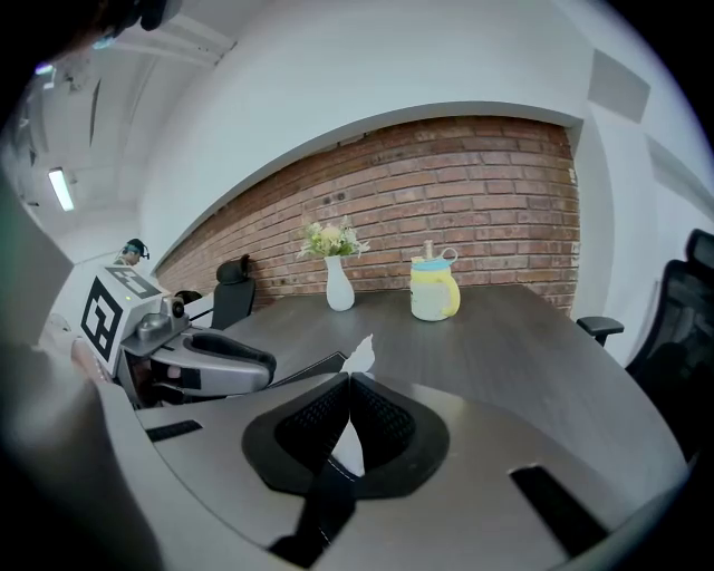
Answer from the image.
what's the real distance the point at (x=259, y=225) to the point at (x=310, y=252)
Options: 53.3 cm | 29.7 cm
53.3 cm
what depth is the point at (x=216, y=228) at
Options: 103.6 cm | 20.6 cm | 35.3 cm | 60.5 cm
103.6 cm
How far is the point at (x=225, y=389) to the point at (x=216, y=228)?
Options: 142.7 cm | 69.8 cm
142.7 cm
Find the distance between the point at (x=300, y=298) and the camera.
Options: 87.7 cm | 220.6 cm | 55.3 cm | 139.1 cm
87.7 cm
What's the range from the camera to the point at (x=259, y=225)?
Options: 18.6 cm | 88.8 cm | 193.9 cm | 40.7 cm
88.8 cm
Which lies at the greater depth: the point at (x=283, y=178) or the point at (x=225, y=389)?
Options: the point at (x=225, y=389) | the point at (x=283, y=178)
the point at (x=283, y=178)
Which one is closer to the lens, the point at (x=276, y=355) or the point at (x=310, y=252), in this image?
Options: the point at (x=276, y=355) | the point at (x=310, y=252)
the point at (x=276, y=355)
